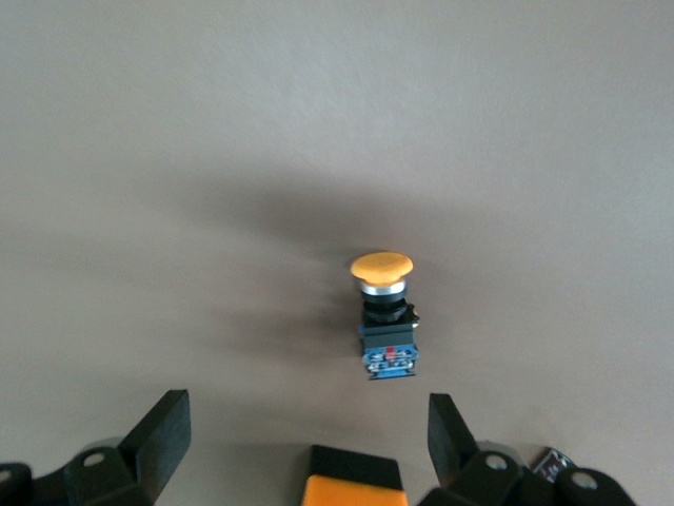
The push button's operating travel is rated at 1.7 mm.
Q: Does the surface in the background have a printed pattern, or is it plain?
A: The background surface is plain grey with no printed pattern, only soft shadows.
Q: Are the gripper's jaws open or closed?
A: Open
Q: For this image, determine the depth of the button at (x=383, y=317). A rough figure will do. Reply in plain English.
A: Its depth is about 26 cm.
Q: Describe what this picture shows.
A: A push button with a yellow mushroom-shaped head and a blue base lies on a plain grey surface, with a gripper's black jaws and a black and orange object at the bottom edge.
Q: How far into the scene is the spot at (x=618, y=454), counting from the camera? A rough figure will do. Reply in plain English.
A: 32 cm from the camera.
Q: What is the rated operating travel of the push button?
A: 1.7 mm
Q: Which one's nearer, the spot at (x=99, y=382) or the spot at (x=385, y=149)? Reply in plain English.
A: The spot at (x=385, y=149) is nearer the lens.
